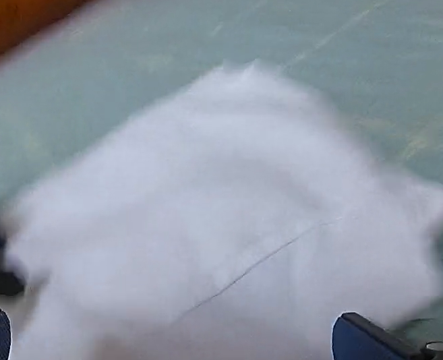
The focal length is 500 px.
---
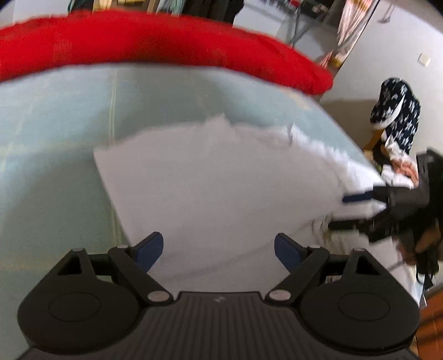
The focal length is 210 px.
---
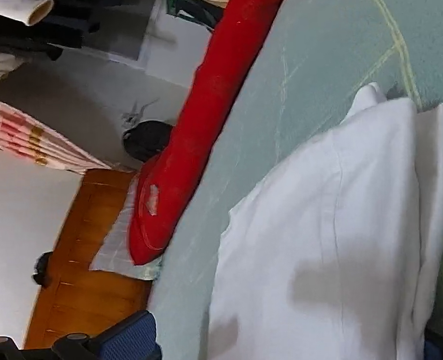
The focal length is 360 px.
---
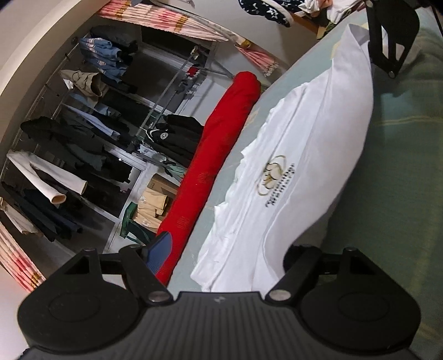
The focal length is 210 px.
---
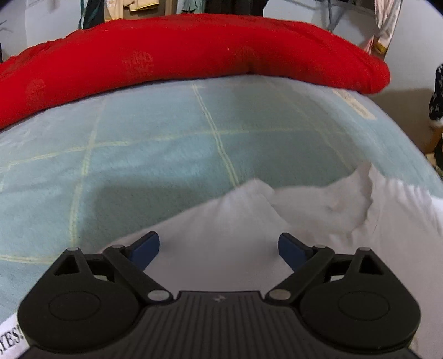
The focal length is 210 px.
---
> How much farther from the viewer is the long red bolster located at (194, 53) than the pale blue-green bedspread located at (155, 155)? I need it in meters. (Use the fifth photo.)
0.099 m
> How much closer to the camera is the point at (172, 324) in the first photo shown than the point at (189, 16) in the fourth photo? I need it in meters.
1.244 m
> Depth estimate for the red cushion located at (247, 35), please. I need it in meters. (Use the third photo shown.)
0.692 m
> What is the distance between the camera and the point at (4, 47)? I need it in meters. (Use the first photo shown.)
0.992 m
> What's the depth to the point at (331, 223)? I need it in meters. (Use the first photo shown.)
0.196 m
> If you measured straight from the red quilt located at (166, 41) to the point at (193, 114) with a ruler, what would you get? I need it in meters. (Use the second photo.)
0.266 m
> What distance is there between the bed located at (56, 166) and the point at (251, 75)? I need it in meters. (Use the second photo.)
0.602 m
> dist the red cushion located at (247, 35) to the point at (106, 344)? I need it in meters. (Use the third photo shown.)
0.689 m
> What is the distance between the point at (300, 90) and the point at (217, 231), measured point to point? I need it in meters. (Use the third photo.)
0.245 m
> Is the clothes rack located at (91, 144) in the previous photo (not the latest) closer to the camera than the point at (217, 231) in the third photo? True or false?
false
